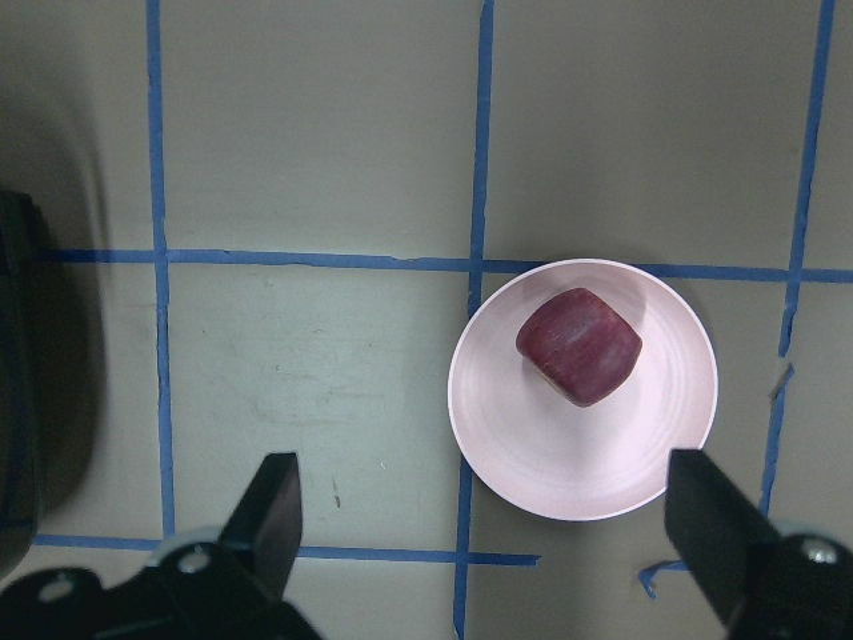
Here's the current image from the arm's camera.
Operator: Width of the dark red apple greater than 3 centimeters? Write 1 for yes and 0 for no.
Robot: 1
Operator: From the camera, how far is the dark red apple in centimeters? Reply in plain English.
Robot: The dark red apple appears at a camera distance of 40.6 centimeters.
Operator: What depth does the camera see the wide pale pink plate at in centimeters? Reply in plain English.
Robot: Along the camera's viewing axis, the wide pale pink plate is 49.0 centimeters out.
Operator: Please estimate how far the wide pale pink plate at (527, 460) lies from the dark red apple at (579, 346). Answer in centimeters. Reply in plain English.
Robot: The straight-line distance between the wide pale pink plate and the dark red apple is 12.8 centimeters.
